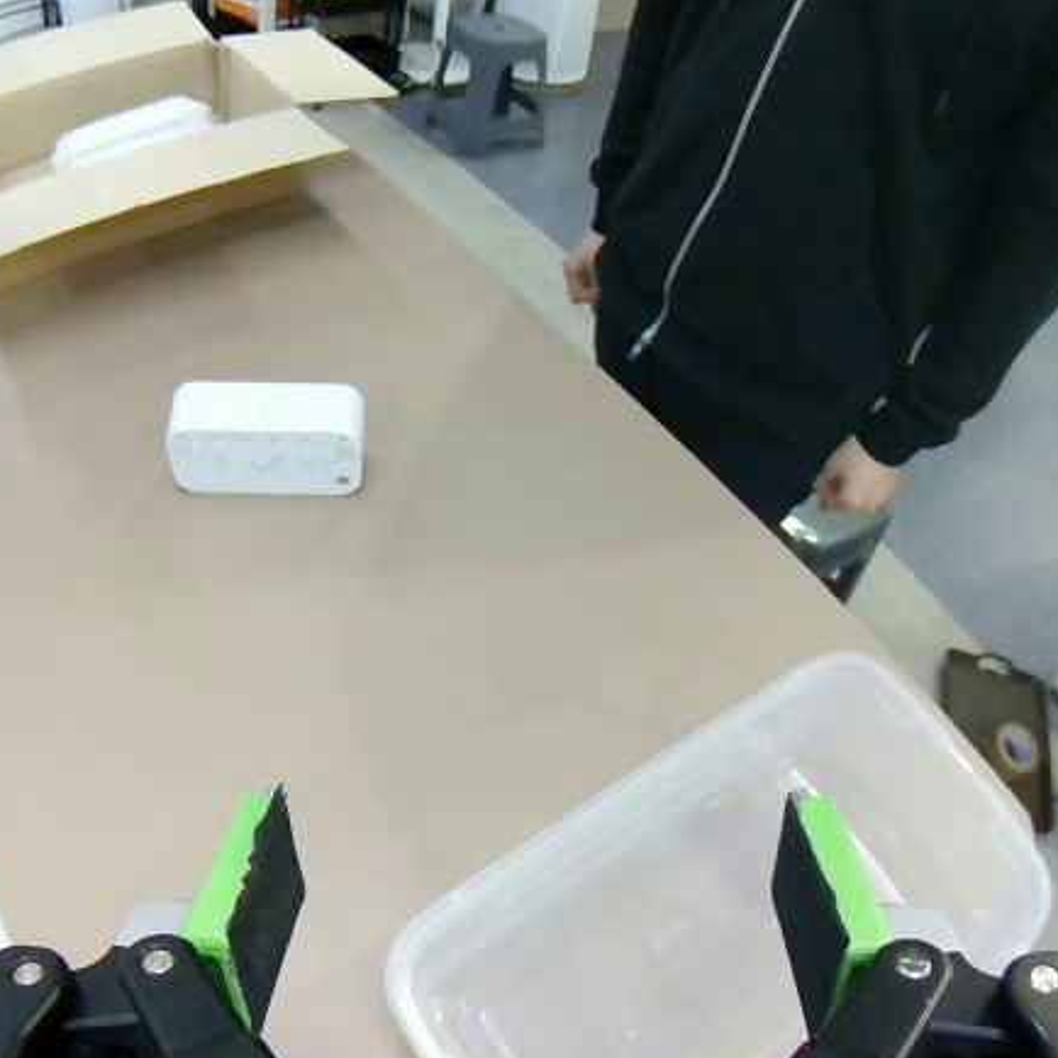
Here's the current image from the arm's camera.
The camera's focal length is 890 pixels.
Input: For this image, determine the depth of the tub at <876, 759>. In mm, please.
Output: Roughly 487 mm.
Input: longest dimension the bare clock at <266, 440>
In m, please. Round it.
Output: Roughly 0.14 m.
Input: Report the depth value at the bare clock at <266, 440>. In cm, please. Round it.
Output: Roughly 58 cm.
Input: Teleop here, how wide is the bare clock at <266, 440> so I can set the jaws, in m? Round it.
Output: Roughly 0.08 m.
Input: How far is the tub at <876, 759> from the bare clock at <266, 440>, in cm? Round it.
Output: Roughly 44 cm.
